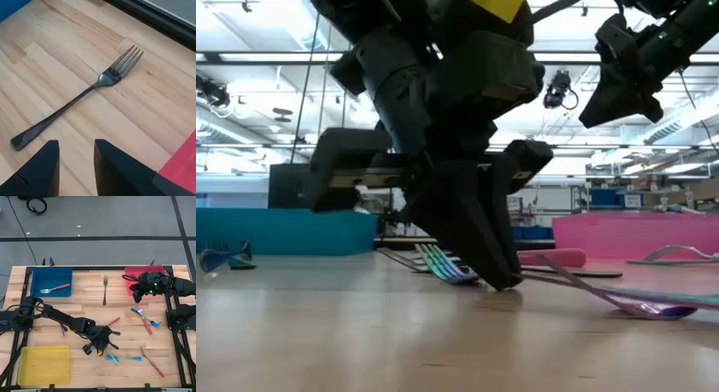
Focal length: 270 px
Could you tell me how far apart the spot at pixel 118,21 and the grey fork seen at 77,97 really are? In centimetres, please. Number only. -> 14.8
Could you tell me how far apart the spot at pixel 46,10 and the spot at pixel 53,95 really are? In centimetres, please. Number only. -> 17.4
Could you tell me how far apart the spot at pixel 50,137 and the spot at pixel 110,179 really are? In centimetres, please. Number only. -> 24.5
